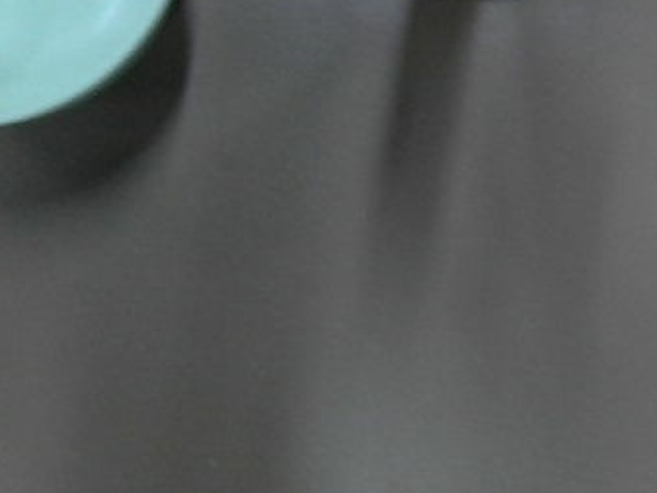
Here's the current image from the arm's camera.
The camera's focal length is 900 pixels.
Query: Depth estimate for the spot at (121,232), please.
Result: Maybe 34.0 cm.
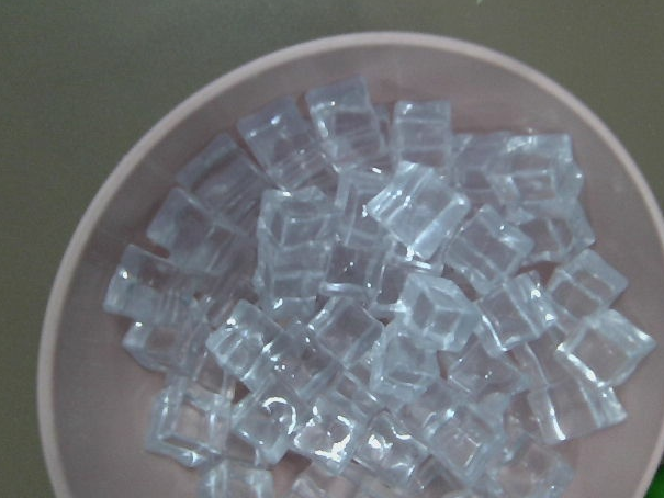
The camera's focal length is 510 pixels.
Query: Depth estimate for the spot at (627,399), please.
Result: Maybe 18.6 cm.
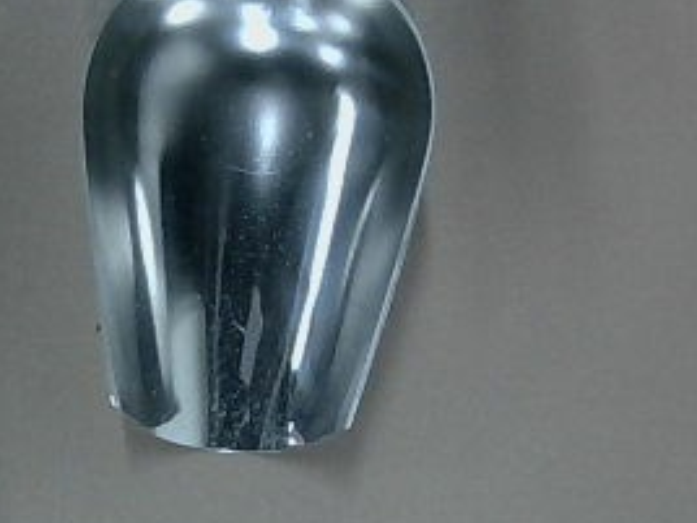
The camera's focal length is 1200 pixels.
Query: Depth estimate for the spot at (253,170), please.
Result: Maybe 33.3 cm.
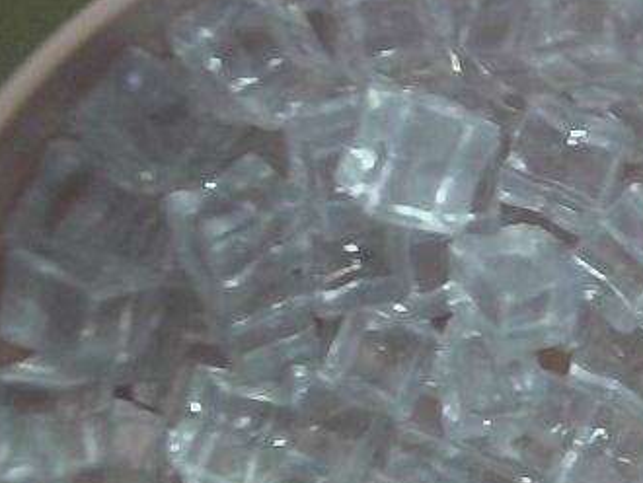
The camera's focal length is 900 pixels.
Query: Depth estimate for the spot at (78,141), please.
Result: Maybe 17.7 cm.
